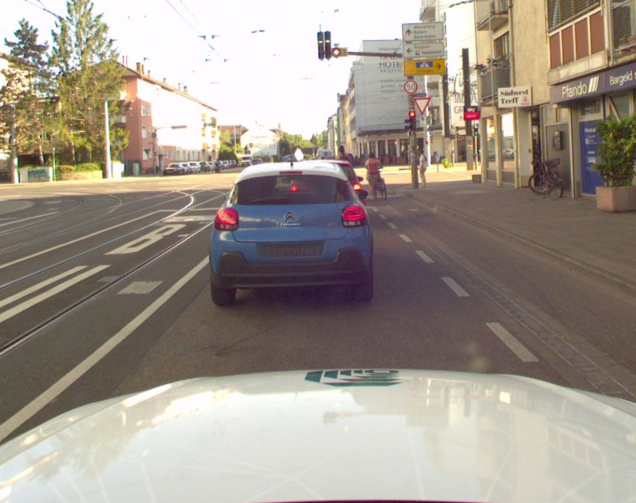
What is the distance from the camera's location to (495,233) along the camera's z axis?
34.1ft

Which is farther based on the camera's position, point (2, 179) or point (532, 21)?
point (2, 179)

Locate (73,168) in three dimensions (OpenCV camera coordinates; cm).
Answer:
(-2477, -859, 5914)

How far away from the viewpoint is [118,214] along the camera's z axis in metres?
17.1

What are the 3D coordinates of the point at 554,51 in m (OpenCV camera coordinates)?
(5.95, -4.91, 13.44)

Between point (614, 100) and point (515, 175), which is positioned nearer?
point (614, 100)

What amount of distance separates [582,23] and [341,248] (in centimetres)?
972

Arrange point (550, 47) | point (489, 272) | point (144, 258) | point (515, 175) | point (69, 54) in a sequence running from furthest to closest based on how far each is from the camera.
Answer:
point (69, 54), point (515, 175), point (550, 47), point (144, 258), point (489, 272)

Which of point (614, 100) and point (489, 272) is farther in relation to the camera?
point (614, 100)

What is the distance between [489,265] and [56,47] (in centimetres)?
6171

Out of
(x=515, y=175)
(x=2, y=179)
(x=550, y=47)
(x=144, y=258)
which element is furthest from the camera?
(x=2, y=179)

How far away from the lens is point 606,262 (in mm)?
6983

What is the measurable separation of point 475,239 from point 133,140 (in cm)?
6612

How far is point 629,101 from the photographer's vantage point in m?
11.5

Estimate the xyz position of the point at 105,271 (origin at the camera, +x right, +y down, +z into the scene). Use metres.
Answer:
(-2.94, 0.22, 8.33)

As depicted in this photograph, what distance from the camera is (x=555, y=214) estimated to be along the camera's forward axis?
1155cm

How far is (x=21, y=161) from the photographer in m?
72.0

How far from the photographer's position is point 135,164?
6720 cm

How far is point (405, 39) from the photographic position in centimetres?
2204

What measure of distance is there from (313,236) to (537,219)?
685 cm

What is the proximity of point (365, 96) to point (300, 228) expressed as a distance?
226ft

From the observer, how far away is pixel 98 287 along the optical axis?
7.38 m

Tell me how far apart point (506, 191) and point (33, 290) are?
14109mm
